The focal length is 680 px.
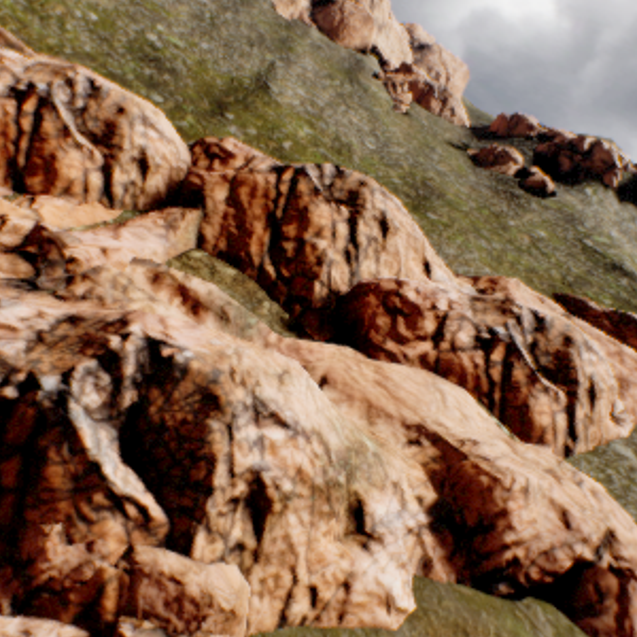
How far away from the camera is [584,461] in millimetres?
38357

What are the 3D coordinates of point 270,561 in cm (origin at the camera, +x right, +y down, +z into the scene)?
(-148, 769, 2127)

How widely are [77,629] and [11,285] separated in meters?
16.3

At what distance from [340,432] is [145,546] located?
324 inches

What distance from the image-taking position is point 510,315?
3924 cm

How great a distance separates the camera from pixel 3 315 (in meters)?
21.8

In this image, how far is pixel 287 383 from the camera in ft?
77.0

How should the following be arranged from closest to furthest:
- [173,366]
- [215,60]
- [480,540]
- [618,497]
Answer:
[173,366], [480,540], [618,497], [215,60]

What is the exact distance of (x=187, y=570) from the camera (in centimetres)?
1896

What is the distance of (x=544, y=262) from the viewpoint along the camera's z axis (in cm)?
6532

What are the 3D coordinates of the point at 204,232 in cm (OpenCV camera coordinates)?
(-704, -534, 4279)

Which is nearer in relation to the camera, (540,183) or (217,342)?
(217,342)

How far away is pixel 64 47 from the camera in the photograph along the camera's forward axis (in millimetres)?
61425

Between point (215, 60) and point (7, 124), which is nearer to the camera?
point (7, 124)

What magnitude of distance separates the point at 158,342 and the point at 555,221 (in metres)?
62.9

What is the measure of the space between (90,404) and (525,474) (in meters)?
17.8

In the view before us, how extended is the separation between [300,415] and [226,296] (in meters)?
14.3

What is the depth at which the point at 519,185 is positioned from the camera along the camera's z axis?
79.6 meters

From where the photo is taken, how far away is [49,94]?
40.5 metres

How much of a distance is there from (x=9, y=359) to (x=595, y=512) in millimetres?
23884

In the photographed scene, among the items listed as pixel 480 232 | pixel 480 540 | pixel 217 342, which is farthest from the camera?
pixel 480 232

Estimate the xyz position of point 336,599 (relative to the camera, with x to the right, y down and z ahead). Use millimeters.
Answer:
(635, 9508, 22665)

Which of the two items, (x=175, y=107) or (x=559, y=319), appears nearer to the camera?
(x=559, y=319)
